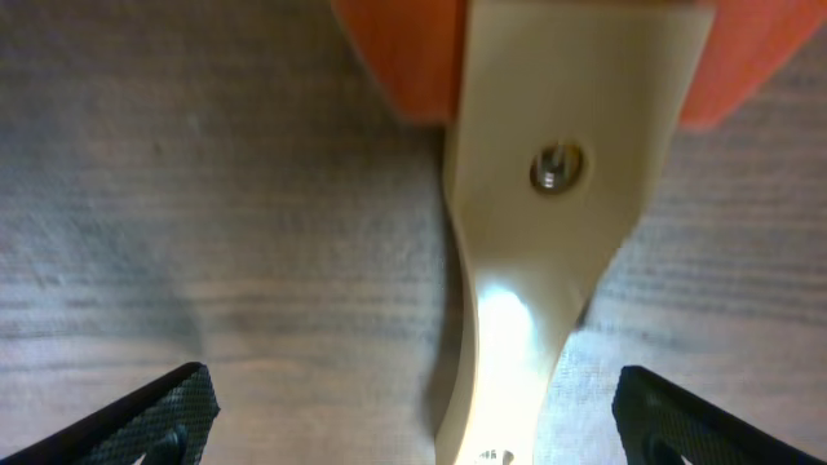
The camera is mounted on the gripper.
**Question:** How far off is the wooden handle at [578, 76] from the fingertips in each gripper direction? No need to be exact. Don't use digits.
**Answer:** Right by two centimetres, up by seven centimetres, back by one centimetre

